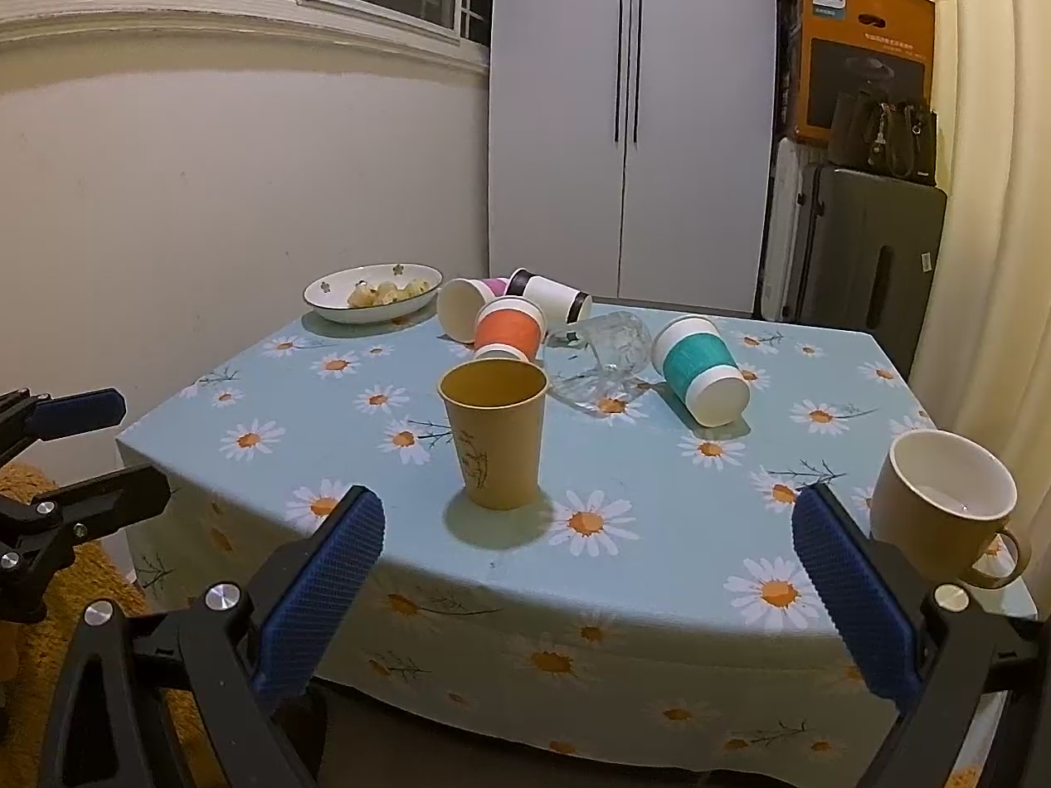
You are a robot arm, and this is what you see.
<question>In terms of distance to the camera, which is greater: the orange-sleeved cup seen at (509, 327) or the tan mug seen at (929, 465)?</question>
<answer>The orange-sleeved cup sits farther back.</answer>
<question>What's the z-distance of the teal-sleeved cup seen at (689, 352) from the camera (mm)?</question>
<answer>Around 447 millimeters.</answer>
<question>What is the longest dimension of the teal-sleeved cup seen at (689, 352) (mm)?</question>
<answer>Around 108 millimeters, longest side.</answer>
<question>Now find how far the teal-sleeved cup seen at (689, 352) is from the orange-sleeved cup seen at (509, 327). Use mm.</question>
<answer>Estimated: 169 millimeters.</answer>
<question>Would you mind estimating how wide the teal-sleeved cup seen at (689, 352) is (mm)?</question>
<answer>Around 59 millimeters, I'd say.</answer>
